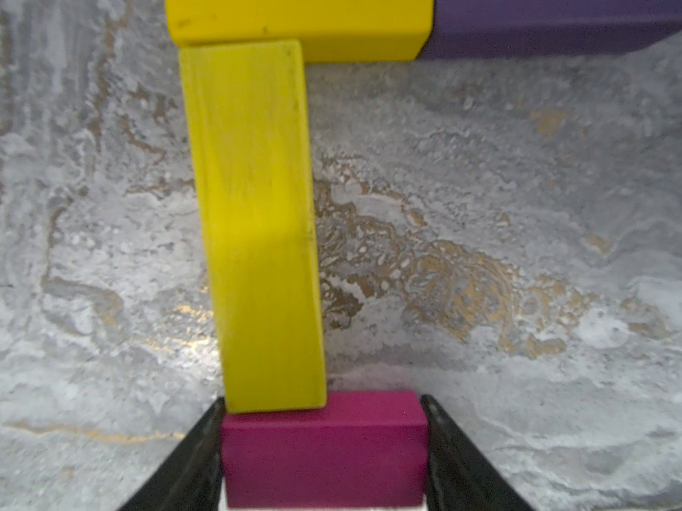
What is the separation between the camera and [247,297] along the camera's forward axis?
0.248ft

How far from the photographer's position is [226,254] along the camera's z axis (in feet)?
0.240

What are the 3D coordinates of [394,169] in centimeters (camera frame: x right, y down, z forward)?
(1.6, -2.4, 8.7)

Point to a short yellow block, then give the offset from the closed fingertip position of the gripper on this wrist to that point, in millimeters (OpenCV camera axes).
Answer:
(298, 26), offset (-6, -98, -32)

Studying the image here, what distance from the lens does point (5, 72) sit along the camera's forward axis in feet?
0.249

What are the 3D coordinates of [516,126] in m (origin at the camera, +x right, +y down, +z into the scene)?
(0.052, -0.036, 0.087)

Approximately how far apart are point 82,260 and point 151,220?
0.026 m

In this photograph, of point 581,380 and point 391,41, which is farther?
point 581,380

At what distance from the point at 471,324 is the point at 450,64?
0.074m

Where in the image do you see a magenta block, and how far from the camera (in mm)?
(323, 446), 83 mm

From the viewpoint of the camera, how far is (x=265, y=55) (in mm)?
66

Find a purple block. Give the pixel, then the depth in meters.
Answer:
(551,26), 0.068 meters

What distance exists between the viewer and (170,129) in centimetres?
8.1

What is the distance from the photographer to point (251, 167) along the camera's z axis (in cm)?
7.0

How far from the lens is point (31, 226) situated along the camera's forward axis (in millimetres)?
83

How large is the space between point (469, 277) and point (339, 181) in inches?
1.98

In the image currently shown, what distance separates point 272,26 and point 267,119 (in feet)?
0.061

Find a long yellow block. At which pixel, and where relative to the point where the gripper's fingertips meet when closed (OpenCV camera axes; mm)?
[257,222], offset (-17, -57, -24)

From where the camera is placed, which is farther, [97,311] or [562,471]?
[562,471]

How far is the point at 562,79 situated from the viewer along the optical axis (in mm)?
85
